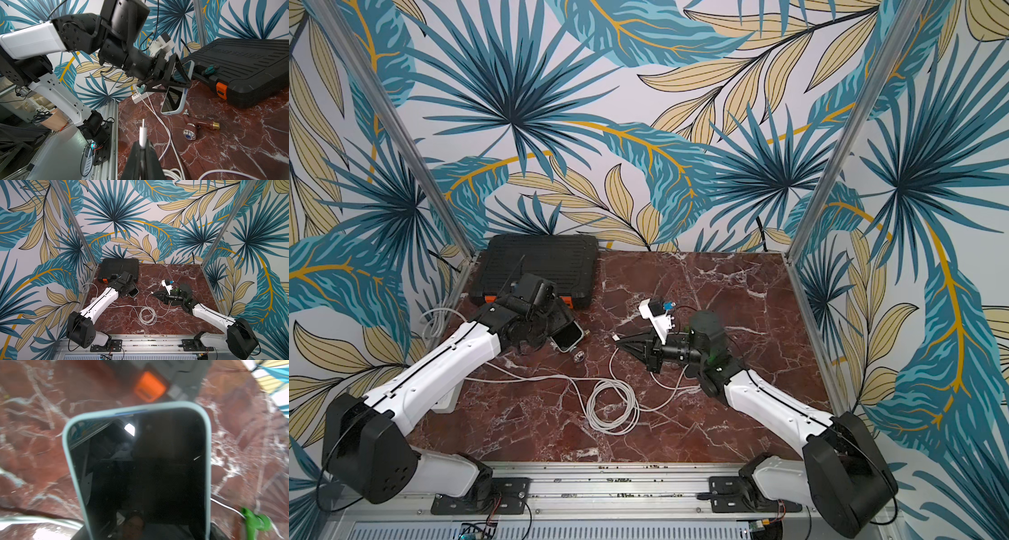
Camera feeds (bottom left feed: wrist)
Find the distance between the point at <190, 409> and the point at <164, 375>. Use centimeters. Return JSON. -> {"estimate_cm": 15.1}
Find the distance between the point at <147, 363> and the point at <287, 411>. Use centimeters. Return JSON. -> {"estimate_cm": 56.1}
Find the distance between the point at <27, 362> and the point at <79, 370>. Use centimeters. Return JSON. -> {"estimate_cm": 6.6}
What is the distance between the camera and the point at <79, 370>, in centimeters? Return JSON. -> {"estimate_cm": 22.4}
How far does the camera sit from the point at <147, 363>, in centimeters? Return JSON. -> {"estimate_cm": 18.5}
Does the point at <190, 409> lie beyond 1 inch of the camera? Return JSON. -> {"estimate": true}
